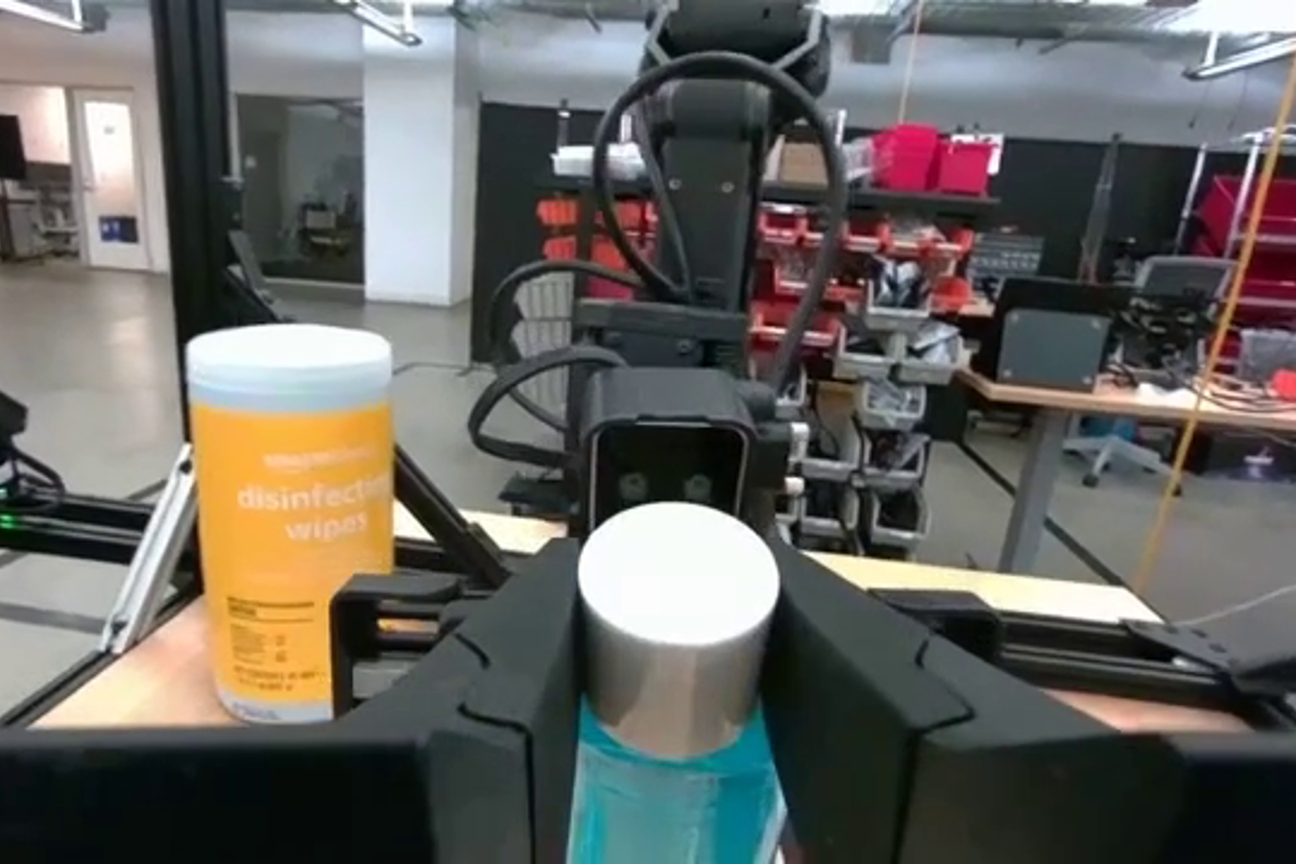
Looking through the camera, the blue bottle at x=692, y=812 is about 91 millimeters away.
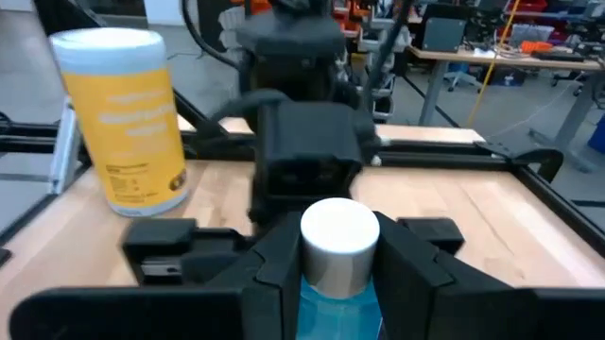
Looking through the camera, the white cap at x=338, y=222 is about 86 millimeters away.
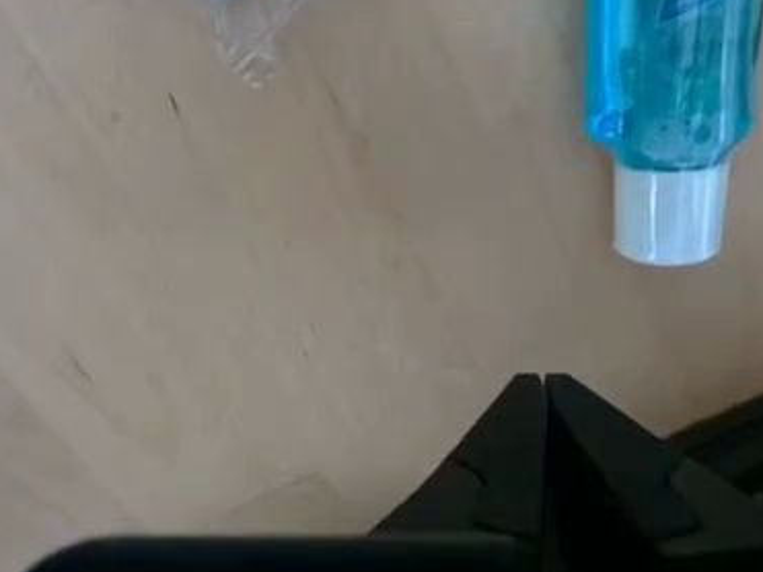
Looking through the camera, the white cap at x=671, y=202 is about 123 millimeters away.
